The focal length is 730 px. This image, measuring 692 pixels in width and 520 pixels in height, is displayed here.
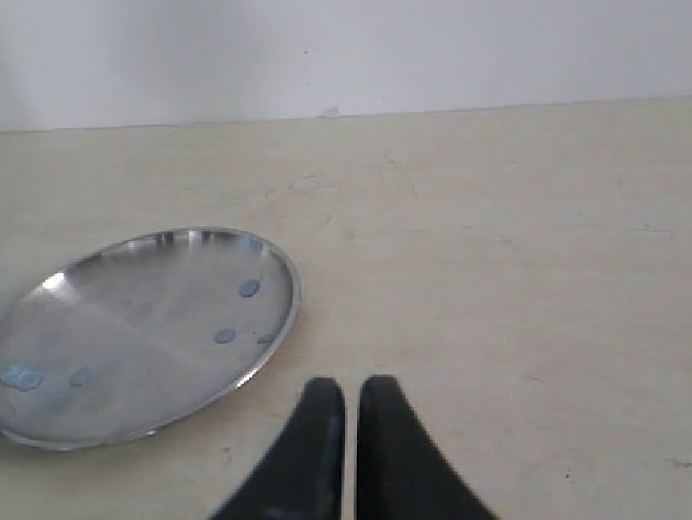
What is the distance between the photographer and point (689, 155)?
0.545 metres

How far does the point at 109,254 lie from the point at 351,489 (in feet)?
1.523

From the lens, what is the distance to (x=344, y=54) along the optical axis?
66.9cm

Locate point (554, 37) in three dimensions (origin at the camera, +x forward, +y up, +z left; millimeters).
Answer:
(618, 189, -178)

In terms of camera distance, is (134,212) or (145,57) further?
(145,57)

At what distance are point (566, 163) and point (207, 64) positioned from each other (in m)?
0.355

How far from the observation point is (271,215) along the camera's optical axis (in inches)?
22.48

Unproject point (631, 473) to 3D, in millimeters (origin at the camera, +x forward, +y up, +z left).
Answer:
(327, -94, -126)

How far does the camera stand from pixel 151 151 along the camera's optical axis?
71.5 cm

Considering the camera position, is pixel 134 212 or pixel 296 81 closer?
pixel 134 212

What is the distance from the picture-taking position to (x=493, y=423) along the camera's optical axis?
36.3cm

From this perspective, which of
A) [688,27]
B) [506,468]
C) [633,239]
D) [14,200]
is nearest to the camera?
[506,468]

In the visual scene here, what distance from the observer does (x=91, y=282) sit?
51.9 centimetres

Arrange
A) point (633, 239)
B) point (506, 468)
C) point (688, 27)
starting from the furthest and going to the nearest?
point (688, 27), point (633, 239), point (506, 468)

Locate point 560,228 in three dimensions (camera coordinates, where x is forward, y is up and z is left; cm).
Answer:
(49.3, 2.1, -14.5)

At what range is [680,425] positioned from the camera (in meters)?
0.344

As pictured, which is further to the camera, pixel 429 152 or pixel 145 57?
pixel 145 57

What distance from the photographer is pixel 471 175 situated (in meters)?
0.574

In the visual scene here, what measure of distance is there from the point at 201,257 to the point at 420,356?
0.630 ft

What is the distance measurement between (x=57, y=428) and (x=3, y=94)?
506mm

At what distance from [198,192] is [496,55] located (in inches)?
11.23

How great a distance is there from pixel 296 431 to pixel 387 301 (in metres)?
0.362

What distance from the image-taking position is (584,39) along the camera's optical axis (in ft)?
2.013
